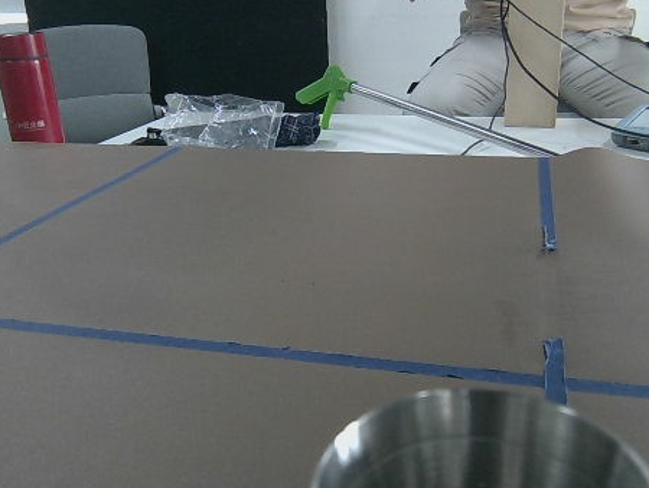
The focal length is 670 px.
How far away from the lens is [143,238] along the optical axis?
0.514 metres

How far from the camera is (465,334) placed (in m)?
0.357

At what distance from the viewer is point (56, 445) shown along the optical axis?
0.291m

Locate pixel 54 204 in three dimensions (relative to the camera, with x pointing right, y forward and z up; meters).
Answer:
(-0.240, 0.605, 0.035)

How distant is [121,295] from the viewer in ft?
1.394

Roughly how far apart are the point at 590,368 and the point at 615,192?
0.284 meters

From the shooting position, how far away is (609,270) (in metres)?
0.420

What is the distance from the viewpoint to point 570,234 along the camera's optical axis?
47.9 cm

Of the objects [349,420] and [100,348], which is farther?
[100,348]

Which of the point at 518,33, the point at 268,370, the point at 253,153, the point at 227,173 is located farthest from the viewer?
the point at 518,33

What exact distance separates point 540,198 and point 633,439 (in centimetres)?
30.9

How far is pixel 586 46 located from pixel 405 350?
1401mm

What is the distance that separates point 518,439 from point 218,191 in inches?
20.72

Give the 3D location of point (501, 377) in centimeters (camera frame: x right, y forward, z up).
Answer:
(8.5, 31.8, -6.4)

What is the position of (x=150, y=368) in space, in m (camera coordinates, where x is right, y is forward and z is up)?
(-0.088, 0.343, -0.063)

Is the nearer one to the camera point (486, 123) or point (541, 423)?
point (541, 423)

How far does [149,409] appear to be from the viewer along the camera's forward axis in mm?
311

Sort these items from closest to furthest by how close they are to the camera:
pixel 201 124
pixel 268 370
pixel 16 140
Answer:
1. pixel 268 370
2. pixel 16 140
3. pixel 201 124

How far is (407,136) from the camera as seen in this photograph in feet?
4.001

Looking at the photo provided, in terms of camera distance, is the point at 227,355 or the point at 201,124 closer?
the point at 227,355

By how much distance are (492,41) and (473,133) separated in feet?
2.073

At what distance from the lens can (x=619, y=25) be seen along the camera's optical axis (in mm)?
1547

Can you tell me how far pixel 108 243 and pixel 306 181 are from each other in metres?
0.200
